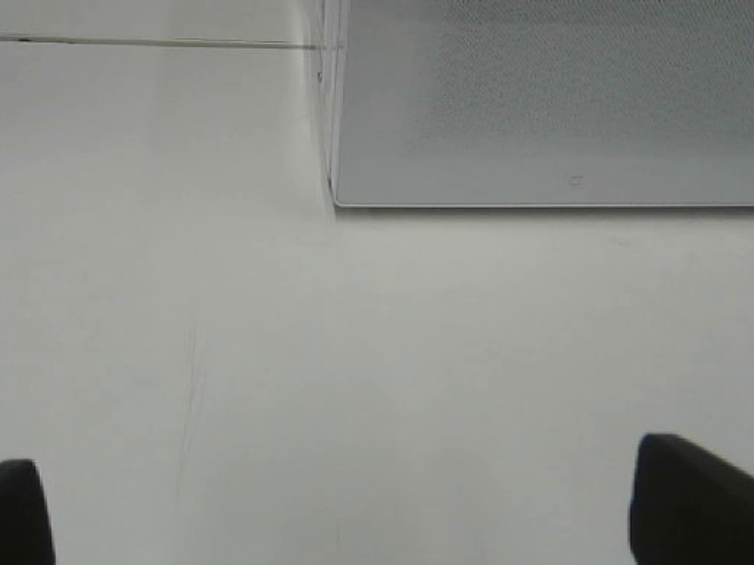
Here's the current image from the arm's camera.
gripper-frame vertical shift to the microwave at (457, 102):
Up: 3.8 cm
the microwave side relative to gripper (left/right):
Right
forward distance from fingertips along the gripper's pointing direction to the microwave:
38.4 cm
